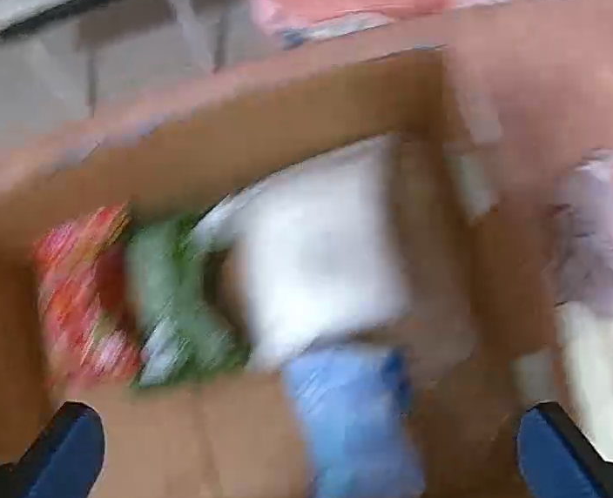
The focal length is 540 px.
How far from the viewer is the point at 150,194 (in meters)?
0.34

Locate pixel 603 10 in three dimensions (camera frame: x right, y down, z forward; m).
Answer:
(0.255, -0.205, 0.375)

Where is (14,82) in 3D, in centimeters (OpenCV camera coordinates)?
(-87.2, -49.9, 137.0)

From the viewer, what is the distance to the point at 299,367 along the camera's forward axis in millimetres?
304

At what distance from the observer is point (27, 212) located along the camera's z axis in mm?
320

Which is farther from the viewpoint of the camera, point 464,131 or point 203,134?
point 203,134

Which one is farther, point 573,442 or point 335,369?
point 335,369

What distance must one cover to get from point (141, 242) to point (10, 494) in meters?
0.27

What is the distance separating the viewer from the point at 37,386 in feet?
1.17

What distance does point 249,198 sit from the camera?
12.57 inches

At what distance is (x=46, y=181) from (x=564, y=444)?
303 mm

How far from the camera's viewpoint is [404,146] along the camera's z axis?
1.182 ft

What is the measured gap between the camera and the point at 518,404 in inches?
11.49

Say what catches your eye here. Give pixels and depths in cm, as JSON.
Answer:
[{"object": "white pillow", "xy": [321, 253], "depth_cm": 29.5}, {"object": "cardboard box", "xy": [165, 497], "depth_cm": 33.0}]

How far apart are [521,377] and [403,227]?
12.6 cm

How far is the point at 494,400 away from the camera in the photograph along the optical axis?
1.035 ft

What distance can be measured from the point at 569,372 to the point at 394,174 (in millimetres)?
187

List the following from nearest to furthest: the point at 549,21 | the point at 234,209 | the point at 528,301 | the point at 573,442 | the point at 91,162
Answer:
the point at 573,442 < the point at 528,301 < the point at 91,162 < the point at 234,209 < the point at 549,21
